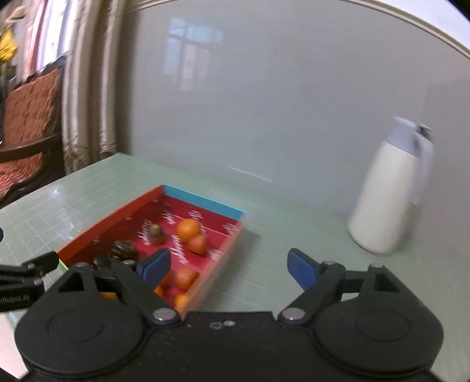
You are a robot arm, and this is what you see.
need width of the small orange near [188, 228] 1.5 in
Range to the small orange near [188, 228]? 12.5 in
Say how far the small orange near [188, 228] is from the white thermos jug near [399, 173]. 14.4 in
